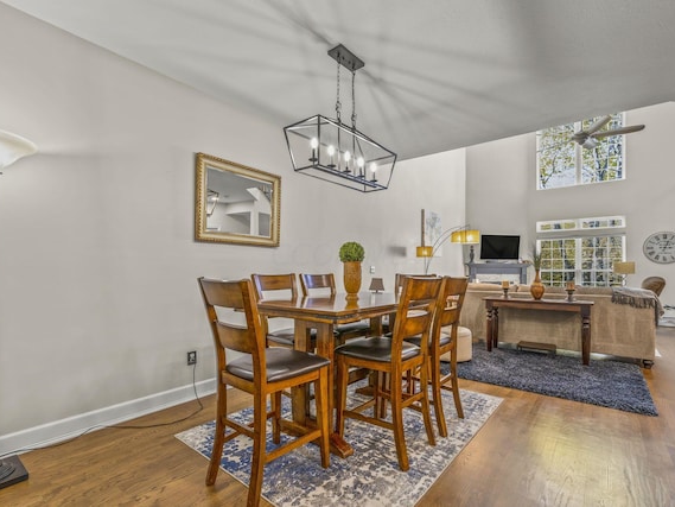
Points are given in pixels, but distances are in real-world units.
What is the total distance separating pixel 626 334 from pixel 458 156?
5.66 meters

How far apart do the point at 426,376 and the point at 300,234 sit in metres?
2.15

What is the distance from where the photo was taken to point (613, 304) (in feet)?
12.3

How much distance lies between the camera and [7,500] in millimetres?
1570

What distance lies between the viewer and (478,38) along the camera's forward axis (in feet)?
6.93

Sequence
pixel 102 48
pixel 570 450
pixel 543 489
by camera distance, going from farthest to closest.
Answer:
pixel 102 48 > pixel 570 450 > pixel 543 489

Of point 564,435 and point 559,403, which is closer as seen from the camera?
point 564,435

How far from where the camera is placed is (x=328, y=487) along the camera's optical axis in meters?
1.60

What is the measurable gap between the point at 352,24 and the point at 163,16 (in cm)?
108

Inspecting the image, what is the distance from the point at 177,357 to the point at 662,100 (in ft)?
14.3

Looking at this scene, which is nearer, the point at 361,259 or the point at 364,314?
the point at 364,314

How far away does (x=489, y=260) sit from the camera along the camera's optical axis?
829 cm

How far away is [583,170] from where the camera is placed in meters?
7.77

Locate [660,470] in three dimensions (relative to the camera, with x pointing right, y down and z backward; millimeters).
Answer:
(1603, 1077, -1693)

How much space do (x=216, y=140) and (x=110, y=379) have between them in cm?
193

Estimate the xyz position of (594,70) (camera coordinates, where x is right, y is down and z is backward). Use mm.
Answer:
(1799, -1275, -2394)

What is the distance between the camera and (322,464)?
1.75m

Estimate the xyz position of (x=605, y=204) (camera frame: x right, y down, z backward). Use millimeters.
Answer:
(5781, -1046, -7379)

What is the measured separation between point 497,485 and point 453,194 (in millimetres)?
6973

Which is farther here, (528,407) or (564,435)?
(528,407)

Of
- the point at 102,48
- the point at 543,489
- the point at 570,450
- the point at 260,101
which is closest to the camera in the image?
the point at 543,489

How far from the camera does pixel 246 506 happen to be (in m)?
1.48

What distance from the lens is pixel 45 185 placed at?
209cm
